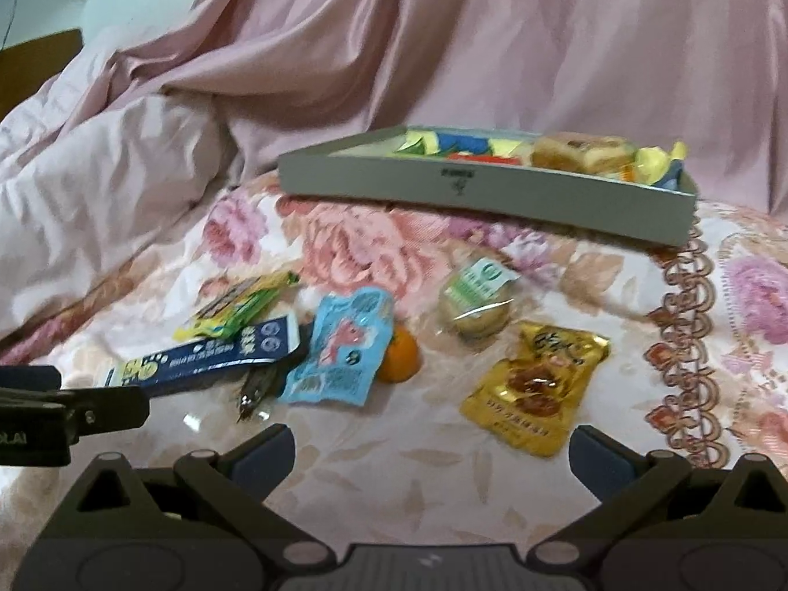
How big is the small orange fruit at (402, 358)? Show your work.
Real size ≈ 3.4 cm
Edges: (394, 384), (411, 333)
Size in the image = √((411 - 394)² + (384 - 333)²) = 54 px
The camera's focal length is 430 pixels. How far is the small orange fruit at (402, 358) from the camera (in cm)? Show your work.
Distance = focal length · real size / size in the image = 430 · 3.4 / 54 = 27.1 cm
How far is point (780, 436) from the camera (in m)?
0.186
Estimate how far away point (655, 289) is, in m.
0.265
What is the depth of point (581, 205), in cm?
26.0
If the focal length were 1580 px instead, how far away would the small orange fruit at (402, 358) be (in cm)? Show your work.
Distance = focal length · real size / size in the image = 1580 · 3.4 / 54 = 99.5 cm
